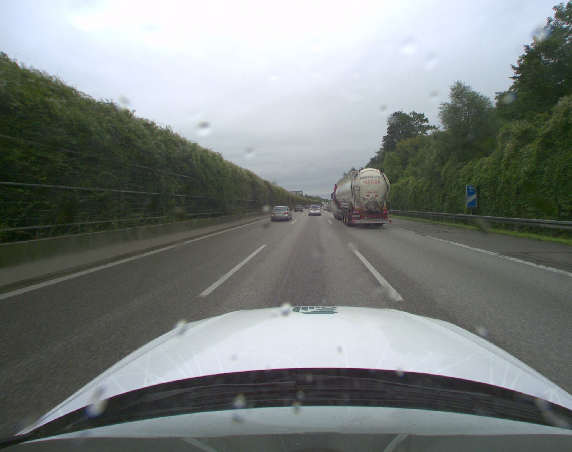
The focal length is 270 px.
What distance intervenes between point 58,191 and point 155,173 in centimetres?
443

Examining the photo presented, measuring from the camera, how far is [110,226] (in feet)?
31.9

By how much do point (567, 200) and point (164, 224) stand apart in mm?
17525

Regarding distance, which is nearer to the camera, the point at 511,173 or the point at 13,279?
the point at 13,279

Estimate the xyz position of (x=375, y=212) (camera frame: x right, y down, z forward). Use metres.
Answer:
(6.21, -0.89, 17.94)

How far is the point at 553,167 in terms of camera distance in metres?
11.3

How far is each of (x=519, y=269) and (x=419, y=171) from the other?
24.2 meters

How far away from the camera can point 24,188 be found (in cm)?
683

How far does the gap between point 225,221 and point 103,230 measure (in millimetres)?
10026

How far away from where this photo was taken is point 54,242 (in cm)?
690

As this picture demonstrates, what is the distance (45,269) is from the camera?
6500 mm

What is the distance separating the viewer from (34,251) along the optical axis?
21.2 ft

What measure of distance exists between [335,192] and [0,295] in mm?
25690

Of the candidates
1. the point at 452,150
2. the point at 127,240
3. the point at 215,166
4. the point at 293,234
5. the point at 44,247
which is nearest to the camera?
the point at 44,247

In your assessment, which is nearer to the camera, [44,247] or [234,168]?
[44,247]

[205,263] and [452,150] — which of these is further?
[452,150]

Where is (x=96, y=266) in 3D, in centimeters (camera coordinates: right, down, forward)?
(-486, 99, 763)

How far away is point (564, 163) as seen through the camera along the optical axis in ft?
35.2

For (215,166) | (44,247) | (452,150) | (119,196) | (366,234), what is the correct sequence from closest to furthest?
(44,247) → (119,196) → (366,234) → (215,166) → (452,150)

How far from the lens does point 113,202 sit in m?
9.53

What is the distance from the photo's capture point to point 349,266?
651 cm

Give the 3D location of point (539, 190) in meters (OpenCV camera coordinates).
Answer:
(12.74, -1.73, 12.30)

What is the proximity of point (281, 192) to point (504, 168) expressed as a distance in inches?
1536
